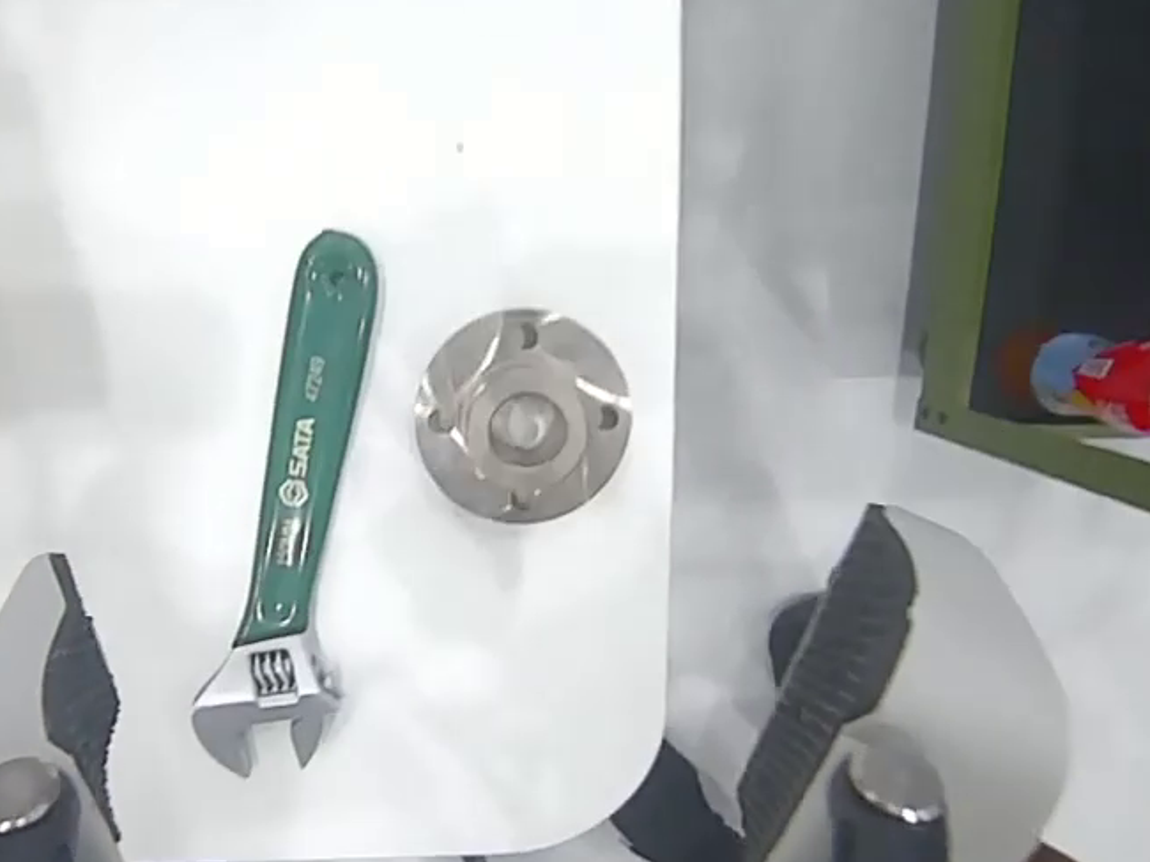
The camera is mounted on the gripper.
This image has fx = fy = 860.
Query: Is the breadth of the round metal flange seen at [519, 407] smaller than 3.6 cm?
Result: no
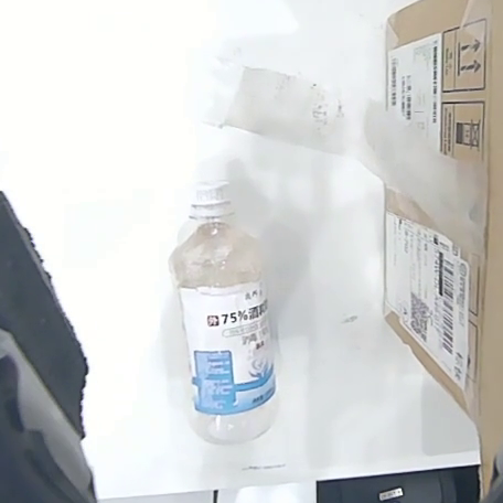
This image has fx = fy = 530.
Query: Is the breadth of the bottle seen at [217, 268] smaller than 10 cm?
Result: yes
